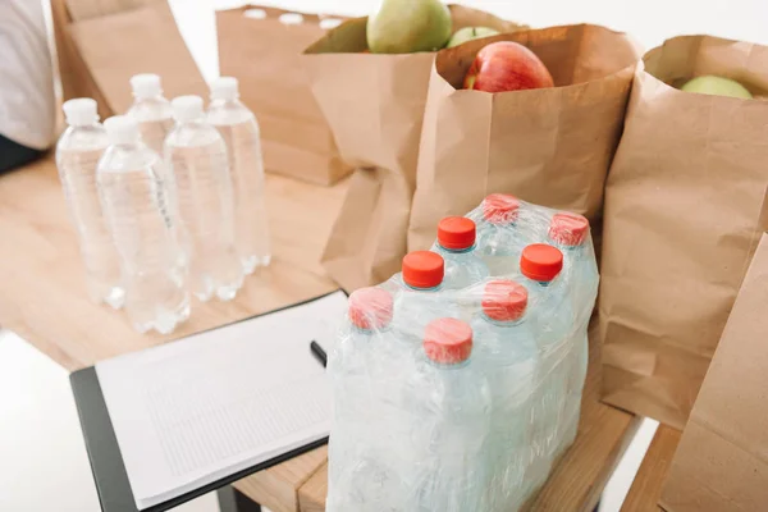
In three-dimensional space, how far apart are the clear plastic water bottle near (583, 300) and the green apple near (716, 87)? Measure in mm. A rough figure will do. Spell it out.
two hundred forty-six millimetres
In three-dimensional space, how far apart are the kraft paper grocery bag near (524, 129) and the red apple near (507, 69)? Measure in mm. A rough figure will do. Spell it out.
eighty-seven millimetres
In three-dimensional space, how far apart are the brown paper bag near (375, 141) and the red bottle cap near (448, 341)? Measure in mm. A rough figure will do. Spell it out.
three hundred sixty-two millimetres
Tell me how wide the red bottle cap near (448, 341) is. Measure in mm. A rough figure will do. Spell it out.
thirty-three millimetres
Longest side of the brown paper bag near (375, 141) — how long? Measure in mm. A rough figure will do. Spell it out.
two hundred eighty-two millimetres
